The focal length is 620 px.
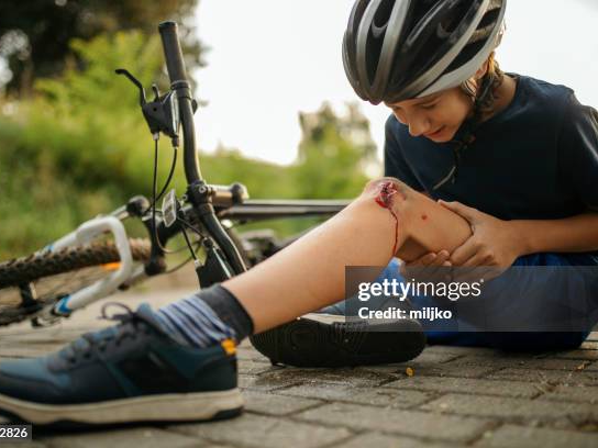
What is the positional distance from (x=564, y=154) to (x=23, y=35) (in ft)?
51.3

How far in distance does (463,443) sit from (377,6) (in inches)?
53.3

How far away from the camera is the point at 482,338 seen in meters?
2.30

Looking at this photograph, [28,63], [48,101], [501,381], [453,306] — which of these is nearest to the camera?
[501,381]

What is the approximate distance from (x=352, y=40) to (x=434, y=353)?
4.03ft

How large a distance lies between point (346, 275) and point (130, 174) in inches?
276

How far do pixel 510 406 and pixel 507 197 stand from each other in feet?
2.73

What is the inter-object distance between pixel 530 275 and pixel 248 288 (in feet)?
3.18

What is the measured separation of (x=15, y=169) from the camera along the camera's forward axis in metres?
7.49

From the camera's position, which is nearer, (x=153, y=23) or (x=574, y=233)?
(x=574, y=233)

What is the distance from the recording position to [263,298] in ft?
4.96

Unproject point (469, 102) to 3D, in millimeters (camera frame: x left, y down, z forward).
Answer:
(-542, -385, 1984)

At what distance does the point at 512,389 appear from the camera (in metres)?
1.70

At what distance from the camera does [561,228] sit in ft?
6.59

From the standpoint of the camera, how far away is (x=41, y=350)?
2908 mm

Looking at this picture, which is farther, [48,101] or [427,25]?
[48,101]

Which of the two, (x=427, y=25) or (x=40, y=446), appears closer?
(x=40, y=446)

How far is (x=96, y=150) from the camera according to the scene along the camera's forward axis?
26.5 ft

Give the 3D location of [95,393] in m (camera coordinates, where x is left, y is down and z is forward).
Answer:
(0.44, 0.37, 1.34)

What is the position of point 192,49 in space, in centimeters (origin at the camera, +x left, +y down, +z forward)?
(292, -480, 1706)

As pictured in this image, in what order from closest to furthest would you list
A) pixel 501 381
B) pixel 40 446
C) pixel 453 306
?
pixel 40 446 < pixel 501 381 < pixel 453 306

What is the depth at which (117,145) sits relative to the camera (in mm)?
8080

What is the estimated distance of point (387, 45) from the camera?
6.20 ft
